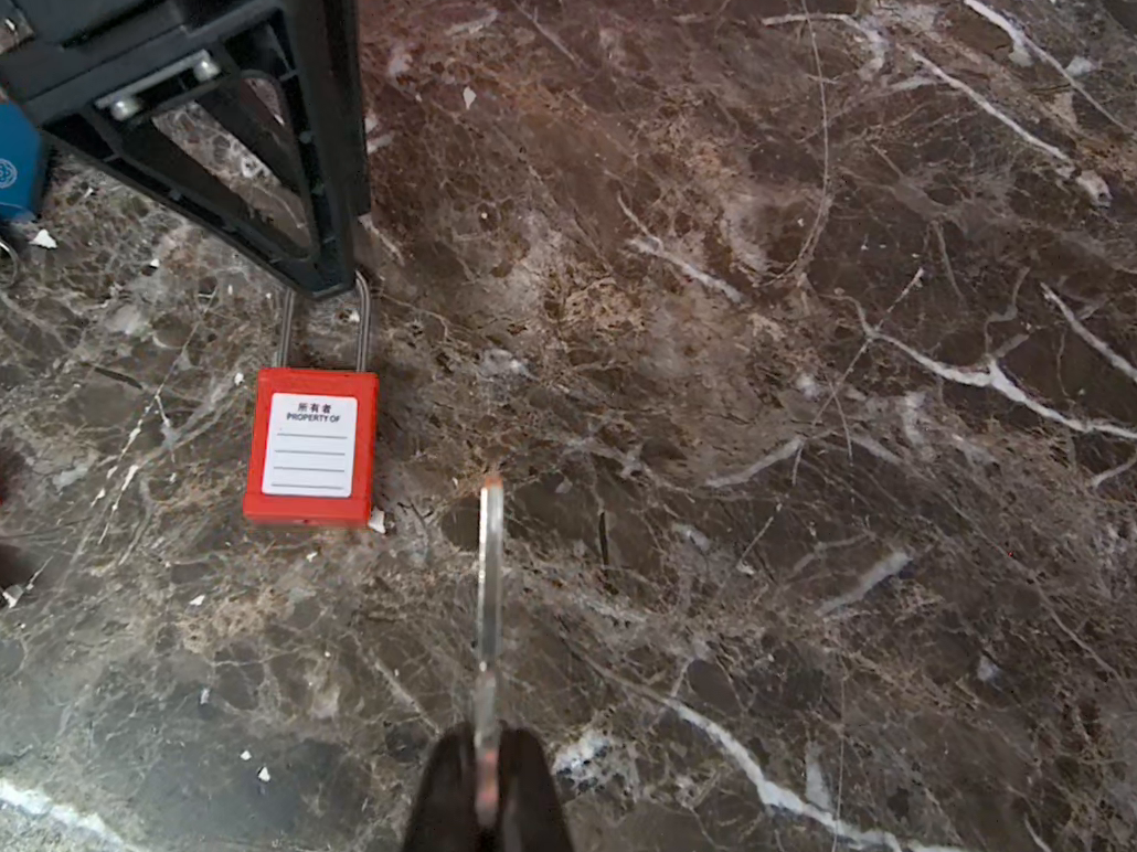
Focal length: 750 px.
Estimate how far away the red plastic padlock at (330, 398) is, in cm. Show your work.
Physical size: about 3.8 cm
Edges: (258, 394), (377, 401)
Size in the image = sqrt((377 - 258)^2 + (401 - 394)^2) = 119 px
Depth = focal length * physical size / size in the image = 750 * 3.8 / 119 = 23.9 cm
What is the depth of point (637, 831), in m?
0.241
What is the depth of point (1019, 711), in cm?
26.7
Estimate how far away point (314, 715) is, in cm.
23.8
